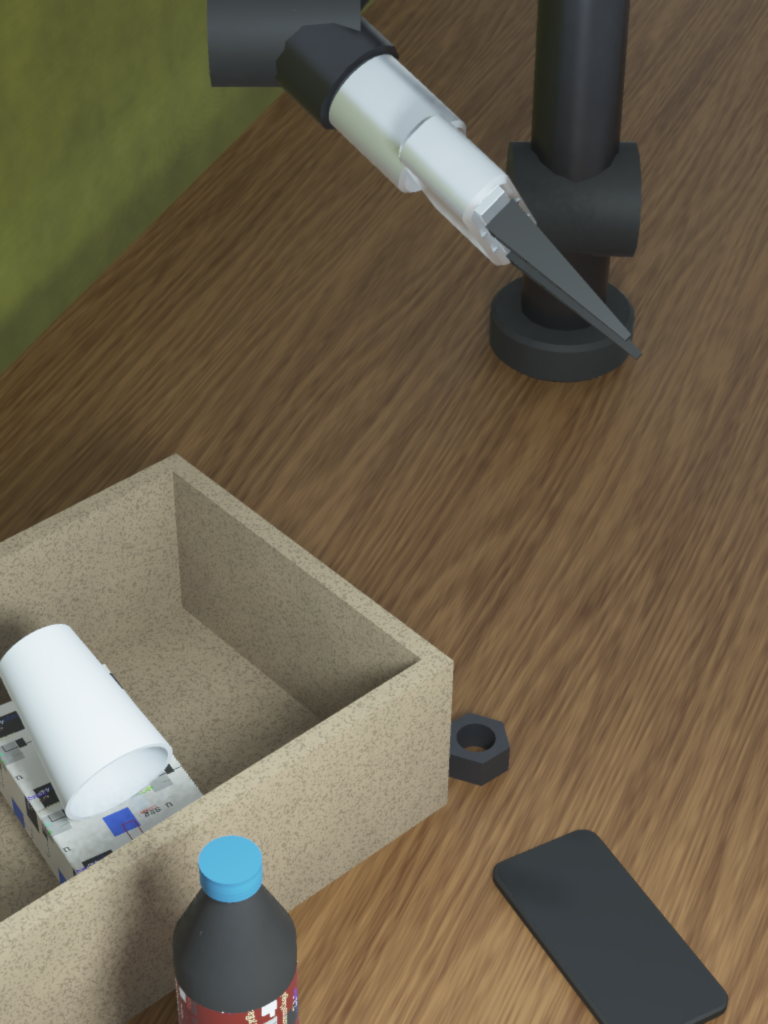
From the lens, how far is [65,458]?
1510 mm

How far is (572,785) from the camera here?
126.2 cm

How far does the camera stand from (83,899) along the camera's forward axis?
1038 millimetres

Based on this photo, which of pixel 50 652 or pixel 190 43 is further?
pixel 190 43

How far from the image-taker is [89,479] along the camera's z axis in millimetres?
1491

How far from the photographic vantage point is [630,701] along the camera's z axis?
1319 mm

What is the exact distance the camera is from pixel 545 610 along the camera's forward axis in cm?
138.6

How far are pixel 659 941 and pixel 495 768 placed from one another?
159 mm

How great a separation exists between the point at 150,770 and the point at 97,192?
820 mm

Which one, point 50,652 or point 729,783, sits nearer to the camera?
point 50,652

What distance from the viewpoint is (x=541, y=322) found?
1.59 m

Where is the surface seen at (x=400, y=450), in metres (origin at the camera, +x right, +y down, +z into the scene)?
(0.012, -0.046, 1.523)

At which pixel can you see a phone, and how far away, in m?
(607, 934), 1.162 m

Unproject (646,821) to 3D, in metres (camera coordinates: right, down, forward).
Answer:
(0.159, 0.188, 1.239)

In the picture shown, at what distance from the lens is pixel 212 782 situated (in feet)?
4.12

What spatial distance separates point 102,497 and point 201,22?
0.83 metres

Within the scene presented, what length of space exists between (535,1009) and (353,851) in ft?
0.47

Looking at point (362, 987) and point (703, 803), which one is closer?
point (362, 987)

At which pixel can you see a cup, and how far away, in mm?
(81, 723), 1140 mm
